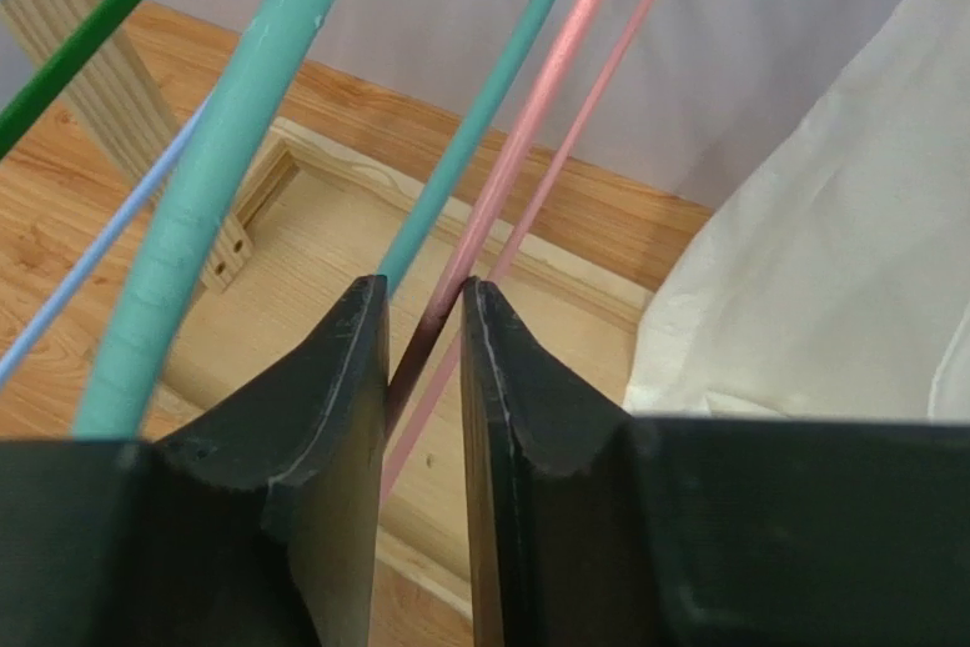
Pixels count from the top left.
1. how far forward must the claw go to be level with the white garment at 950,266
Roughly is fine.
9 centimetres
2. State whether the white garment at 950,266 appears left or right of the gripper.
right
